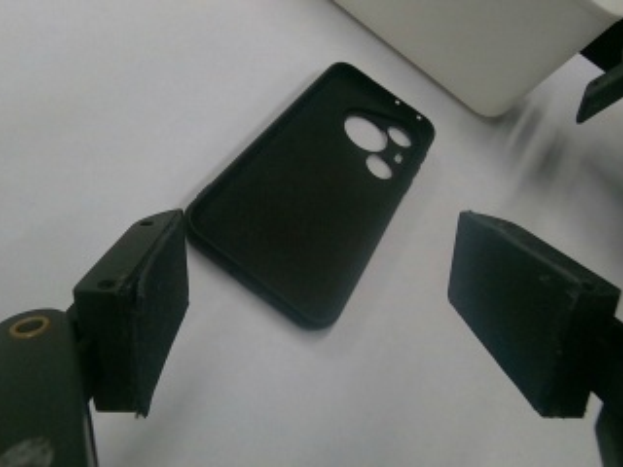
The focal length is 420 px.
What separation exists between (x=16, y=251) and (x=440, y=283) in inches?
7.58

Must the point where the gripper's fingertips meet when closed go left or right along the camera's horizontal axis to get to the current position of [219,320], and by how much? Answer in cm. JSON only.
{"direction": "left", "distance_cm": 3.7}

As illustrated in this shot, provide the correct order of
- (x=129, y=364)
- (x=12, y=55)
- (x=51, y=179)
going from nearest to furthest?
(x=129, y=364), (x=51, y=179), (x=12, y=55)

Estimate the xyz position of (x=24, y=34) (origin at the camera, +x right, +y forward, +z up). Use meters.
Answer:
(-0.139, 0.193, 0.097)

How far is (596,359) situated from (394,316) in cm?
12.9

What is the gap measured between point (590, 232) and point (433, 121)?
5.28 inches

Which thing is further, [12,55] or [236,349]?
[12,55]

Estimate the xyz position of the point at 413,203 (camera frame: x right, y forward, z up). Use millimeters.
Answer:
(58, 247, 17)

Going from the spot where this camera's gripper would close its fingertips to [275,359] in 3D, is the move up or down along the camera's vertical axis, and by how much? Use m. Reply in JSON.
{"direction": "down", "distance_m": 0.048}

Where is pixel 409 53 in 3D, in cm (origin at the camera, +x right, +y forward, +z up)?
(7.1, 31.2, 13.1)

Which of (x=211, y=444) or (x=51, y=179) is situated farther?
(x=51, y=179)

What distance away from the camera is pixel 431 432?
7.08 inches

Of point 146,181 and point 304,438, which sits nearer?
point 304,438

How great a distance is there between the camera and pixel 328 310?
184mm

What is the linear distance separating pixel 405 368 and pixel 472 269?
0.339 ft

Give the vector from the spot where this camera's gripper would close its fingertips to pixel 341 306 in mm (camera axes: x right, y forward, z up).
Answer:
(12, 75, -30)

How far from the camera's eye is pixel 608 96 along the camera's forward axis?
271mm

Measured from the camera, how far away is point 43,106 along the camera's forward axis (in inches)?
7.01

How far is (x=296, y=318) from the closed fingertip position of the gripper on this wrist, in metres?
0.073

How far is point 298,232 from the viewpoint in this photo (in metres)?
0.199

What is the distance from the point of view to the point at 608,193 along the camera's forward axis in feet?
1.134

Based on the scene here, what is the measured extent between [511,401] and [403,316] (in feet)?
0.210

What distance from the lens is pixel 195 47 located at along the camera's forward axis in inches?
9.34

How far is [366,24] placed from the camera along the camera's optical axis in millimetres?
314

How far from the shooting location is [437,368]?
0.197 meters

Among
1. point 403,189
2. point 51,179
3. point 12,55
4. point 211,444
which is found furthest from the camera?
point 403,189

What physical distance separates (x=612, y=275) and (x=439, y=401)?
18.1 cm
